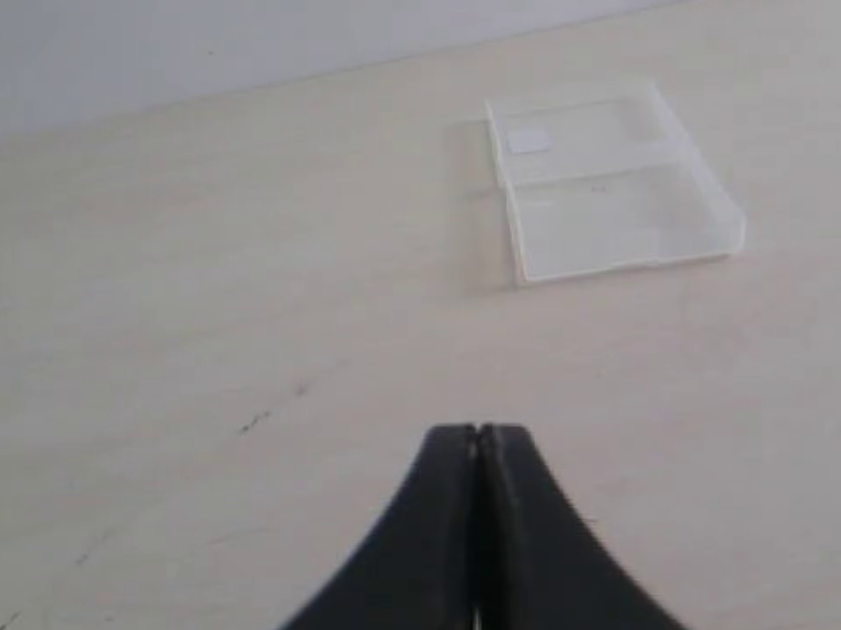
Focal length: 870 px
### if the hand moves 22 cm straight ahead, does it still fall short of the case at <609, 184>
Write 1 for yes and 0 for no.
1

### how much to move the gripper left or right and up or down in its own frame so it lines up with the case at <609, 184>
right: 7.5 cm, then down: 6.3 cm

